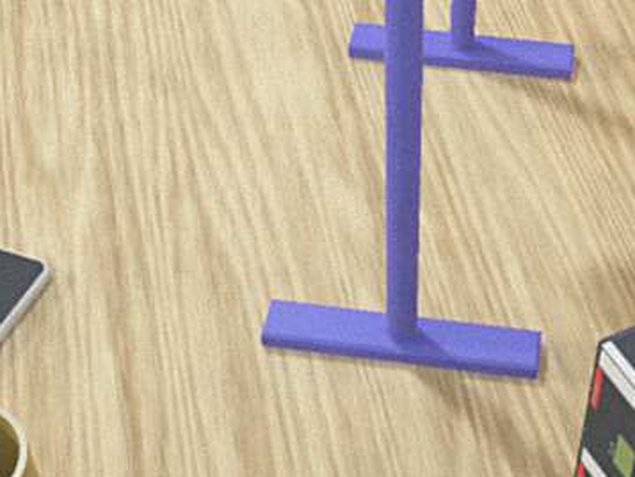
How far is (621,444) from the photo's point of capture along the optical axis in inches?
21.61

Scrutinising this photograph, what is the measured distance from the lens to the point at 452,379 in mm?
739

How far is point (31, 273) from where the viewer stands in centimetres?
80.1

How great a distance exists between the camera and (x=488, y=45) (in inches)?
36.94

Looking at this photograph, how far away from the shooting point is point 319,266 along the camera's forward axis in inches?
31.78

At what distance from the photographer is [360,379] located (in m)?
0.74

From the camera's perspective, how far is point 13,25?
0.99m

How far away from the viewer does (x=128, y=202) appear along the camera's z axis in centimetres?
85.4

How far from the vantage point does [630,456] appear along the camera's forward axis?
1.787 feet
